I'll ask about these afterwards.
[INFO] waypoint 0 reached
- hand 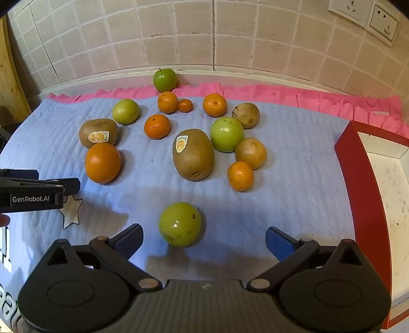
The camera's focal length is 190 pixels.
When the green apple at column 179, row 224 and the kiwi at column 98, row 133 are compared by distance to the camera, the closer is the green apple.
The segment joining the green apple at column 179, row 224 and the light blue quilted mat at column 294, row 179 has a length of 171 millimeters.
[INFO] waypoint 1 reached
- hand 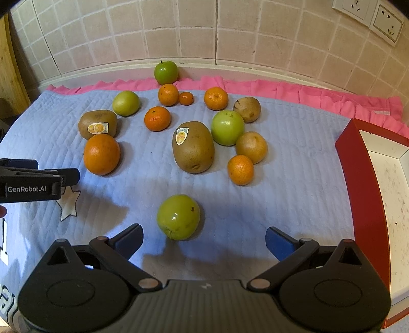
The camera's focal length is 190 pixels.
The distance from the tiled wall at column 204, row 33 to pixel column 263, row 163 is 272 millimeters.
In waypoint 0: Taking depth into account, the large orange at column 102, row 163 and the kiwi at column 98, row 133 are 62 millimeters apart.
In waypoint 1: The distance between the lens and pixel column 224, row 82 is 348 millimeters.
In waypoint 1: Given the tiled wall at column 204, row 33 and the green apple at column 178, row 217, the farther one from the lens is the tiled wall.
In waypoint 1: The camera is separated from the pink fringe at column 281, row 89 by 334 millimeters.
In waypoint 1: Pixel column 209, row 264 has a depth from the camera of 196 millimeters.
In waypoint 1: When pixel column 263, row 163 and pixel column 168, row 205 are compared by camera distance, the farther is pixel column 263, row 163.
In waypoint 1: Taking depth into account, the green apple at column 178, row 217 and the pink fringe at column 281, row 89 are 319 millimeters apart.
